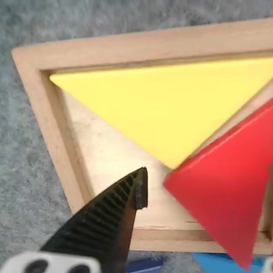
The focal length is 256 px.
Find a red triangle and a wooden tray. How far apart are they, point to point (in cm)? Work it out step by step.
Red triangle: pixel (235, 196), depth ≈ 13.2 cm
Wooden tray: pixel (169, 37), depth ≈ 10.1 cm
Difference across the image ≈ 7.8 cm
Depth difference = 13.2 - 10.1 = 3.1 cm
Distance = √(difference across the image² + depth difference²) = √(7.8² + 3.1²) = 8.4 cm
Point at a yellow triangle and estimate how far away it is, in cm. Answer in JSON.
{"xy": [163, 102], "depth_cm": 11.3}
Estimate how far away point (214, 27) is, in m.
0.098
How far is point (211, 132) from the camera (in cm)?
11.8
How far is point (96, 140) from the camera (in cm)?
13.3
